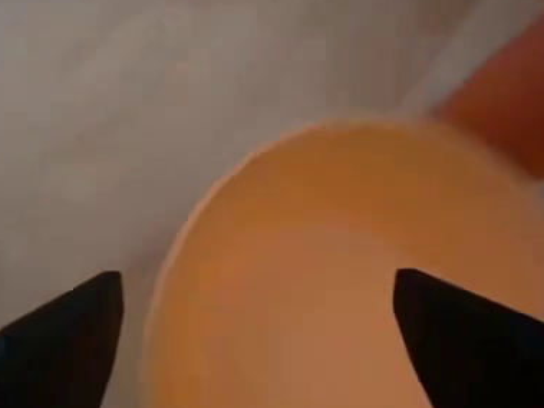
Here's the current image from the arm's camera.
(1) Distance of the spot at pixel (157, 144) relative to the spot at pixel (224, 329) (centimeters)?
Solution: 10.0 cm.
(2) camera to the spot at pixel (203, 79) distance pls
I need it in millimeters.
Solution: 258 mm.
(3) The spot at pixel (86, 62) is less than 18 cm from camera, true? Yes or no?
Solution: No.
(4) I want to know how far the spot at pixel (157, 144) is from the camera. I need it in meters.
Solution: 0.237 m.
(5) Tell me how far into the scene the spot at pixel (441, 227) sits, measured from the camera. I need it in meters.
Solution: 0.241 m.
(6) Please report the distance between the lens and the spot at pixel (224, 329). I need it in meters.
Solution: 0.212 m.
